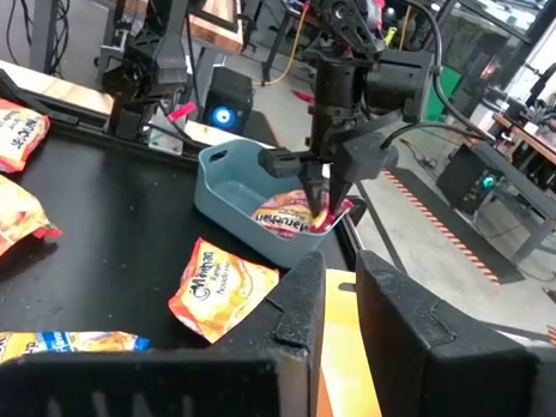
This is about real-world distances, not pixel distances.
direct distance the spot at (43,41)–the spot at (182,64): 1167mm
depth to the spot at (412,217): 2847mm
depth to the spot at (182,64): 562mm
the spot at (171,201) camera range: 553mm
range to the spot at (194,240): 506mm
distance the spot at (171,201) to the spot at (412,217): 2566mm
how much farther the spot at (488,161) is than the spot at (345,334): 2669mm
sensor-to-spot at (43,41) distance: 1428mm
